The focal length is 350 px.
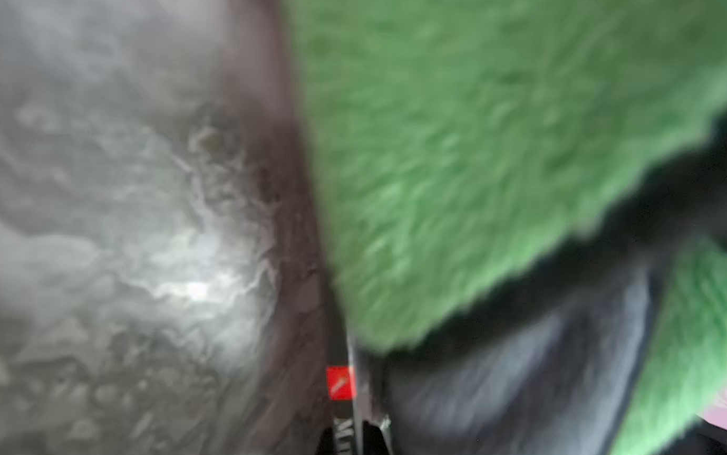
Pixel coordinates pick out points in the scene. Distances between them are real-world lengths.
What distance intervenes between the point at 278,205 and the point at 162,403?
37mm

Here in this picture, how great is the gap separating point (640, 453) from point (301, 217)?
8.3 cm

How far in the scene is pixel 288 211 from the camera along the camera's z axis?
2.62 inches

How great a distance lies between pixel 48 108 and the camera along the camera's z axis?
39 mm

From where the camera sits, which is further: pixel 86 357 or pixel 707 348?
pixel 707 348

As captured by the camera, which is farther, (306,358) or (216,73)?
(306,358)

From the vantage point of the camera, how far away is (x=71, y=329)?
0.148ft

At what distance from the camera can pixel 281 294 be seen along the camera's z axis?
71mm

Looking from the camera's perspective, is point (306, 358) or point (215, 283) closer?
point (215, 283)

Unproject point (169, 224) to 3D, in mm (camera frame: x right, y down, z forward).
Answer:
(-29, 0, 51)

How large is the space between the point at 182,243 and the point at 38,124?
2.1 cm

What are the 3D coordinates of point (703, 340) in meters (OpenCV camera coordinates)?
(0.064, 0.020, 0.068)

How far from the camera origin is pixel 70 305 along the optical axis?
0.044 m

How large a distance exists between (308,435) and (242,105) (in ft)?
0.249

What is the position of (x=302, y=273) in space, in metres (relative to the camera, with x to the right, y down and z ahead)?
(-0.013, 0.009, 0.073)

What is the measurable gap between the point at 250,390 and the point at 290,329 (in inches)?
0.54

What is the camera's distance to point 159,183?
49 mm

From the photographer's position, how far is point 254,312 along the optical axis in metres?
0.067

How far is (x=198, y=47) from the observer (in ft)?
0.159

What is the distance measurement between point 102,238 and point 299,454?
0.071 metres

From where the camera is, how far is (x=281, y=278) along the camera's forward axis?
6.9 centimetres
